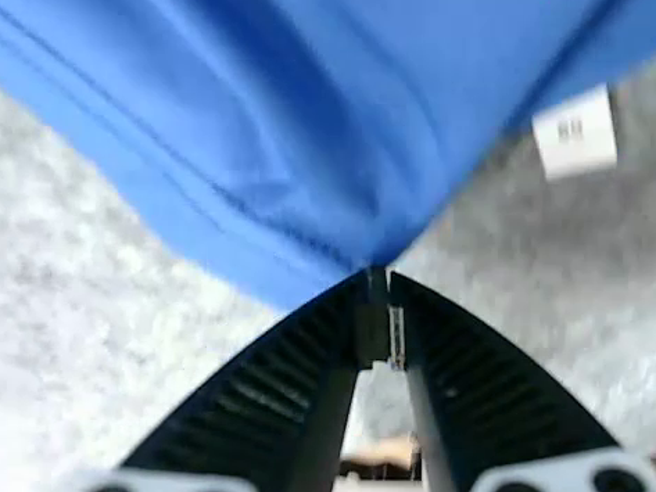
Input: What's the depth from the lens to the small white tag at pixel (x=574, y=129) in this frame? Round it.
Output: It's roughly 14 cm from the lens.
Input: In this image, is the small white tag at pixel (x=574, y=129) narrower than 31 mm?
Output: yes
